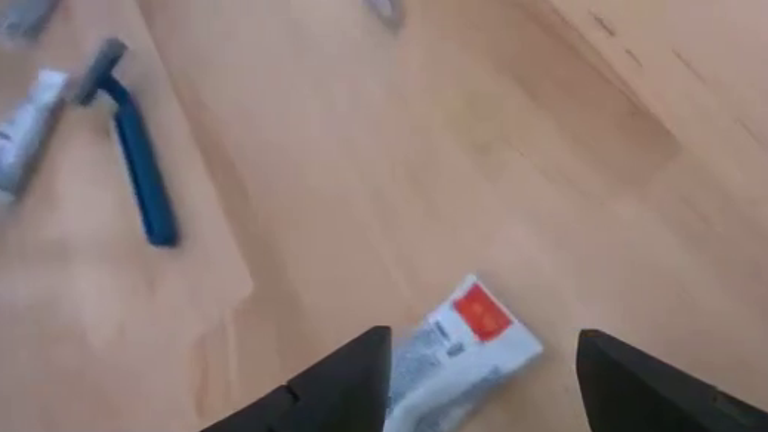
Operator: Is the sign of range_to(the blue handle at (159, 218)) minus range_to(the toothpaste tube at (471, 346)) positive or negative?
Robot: positive
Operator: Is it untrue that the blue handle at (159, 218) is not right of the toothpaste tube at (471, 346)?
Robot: no
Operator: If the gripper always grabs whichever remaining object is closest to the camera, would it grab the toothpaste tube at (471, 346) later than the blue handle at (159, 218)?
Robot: no
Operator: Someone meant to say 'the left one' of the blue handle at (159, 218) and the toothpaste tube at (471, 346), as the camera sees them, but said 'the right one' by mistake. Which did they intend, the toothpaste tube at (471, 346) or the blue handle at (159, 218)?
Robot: the blue handle
